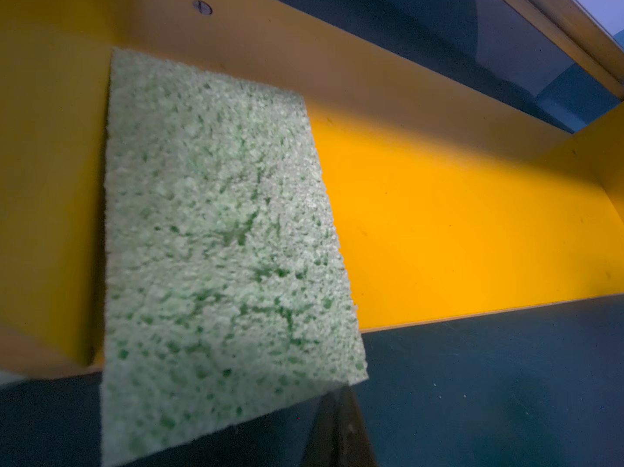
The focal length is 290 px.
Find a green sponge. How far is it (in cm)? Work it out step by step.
Pixel: (217, 240)
Endpoints: (106, 259), (343, 264)
Span in the image = sqrt((343 - 106)^2 + (264 - 259)^2) = 237 px
Real span: about 6.7 cm
Distance from the camera = focal length * real span / span in the image = 290 * 6.7 / 237 = 8.2 cm
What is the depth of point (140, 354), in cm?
6.8
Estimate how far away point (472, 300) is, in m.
0.169
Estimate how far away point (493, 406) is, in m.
0.157
